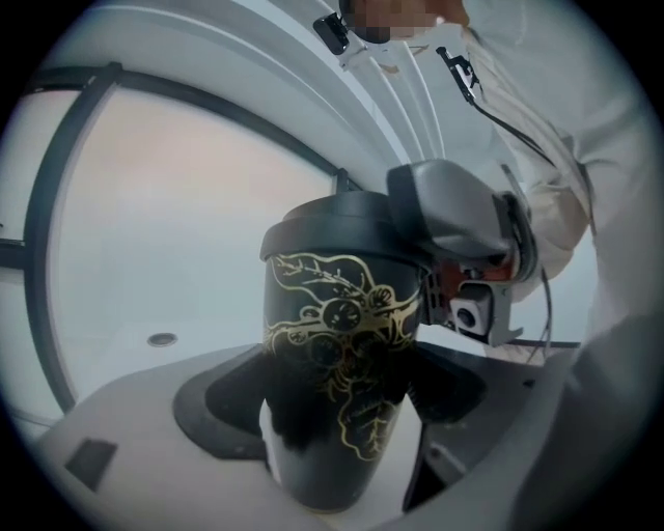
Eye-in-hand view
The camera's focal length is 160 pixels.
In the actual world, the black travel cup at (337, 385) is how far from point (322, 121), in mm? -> approximately 1176 millimetres
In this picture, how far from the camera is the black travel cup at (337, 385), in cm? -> approximately 6.5 centimetres
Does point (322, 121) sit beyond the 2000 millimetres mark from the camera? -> no
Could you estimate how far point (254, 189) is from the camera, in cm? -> approximately 78.2 centimetres
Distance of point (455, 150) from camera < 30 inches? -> no
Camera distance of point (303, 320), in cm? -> approximately 6.6 centimetres
